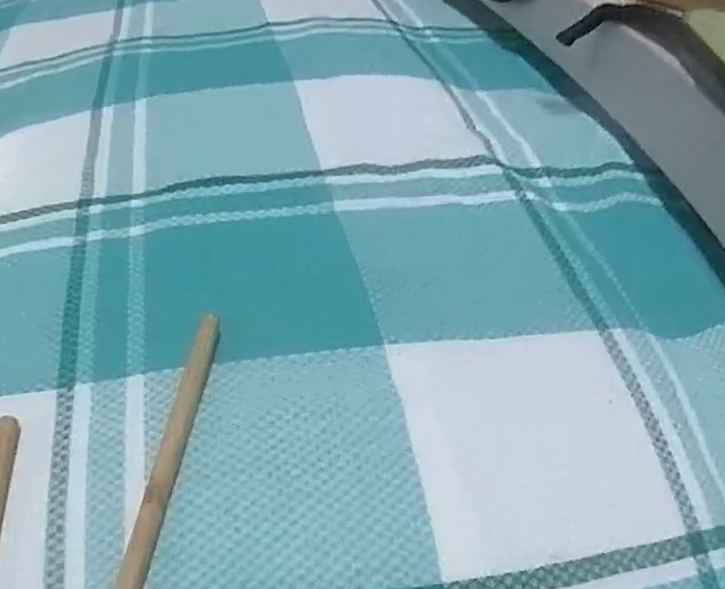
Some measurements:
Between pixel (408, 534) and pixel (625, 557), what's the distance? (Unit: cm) Around 6.1 cm.
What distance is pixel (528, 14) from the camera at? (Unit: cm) 35.4 cm or so.
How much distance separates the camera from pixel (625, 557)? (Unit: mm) Somewhere near 154 mm.
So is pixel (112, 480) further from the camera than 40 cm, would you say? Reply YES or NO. NO
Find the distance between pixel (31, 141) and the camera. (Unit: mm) About 277 mm from the camera.
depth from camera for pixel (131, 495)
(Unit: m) The camera is 0.153 m from pixel (131, 495).
